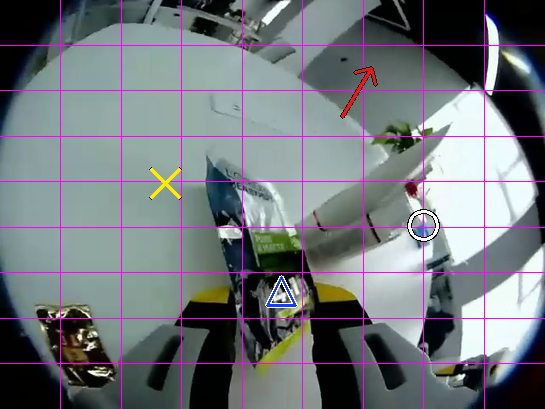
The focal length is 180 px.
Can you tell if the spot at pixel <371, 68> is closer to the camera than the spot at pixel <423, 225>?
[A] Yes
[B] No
[B] No
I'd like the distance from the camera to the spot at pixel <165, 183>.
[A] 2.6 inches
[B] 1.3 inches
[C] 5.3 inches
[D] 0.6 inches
[C] 5.3 inches
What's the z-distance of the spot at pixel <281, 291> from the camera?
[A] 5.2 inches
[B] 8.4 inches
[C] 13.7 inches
[A] 5.2 inches
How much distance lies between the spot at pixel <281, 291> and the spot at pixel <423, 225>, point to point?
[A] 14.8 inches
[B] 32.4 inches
[B] 32.4 inches
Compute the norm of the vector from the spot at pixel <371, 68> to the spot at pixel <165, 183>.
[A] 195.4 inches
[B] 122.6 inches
[B] 122.6 inches
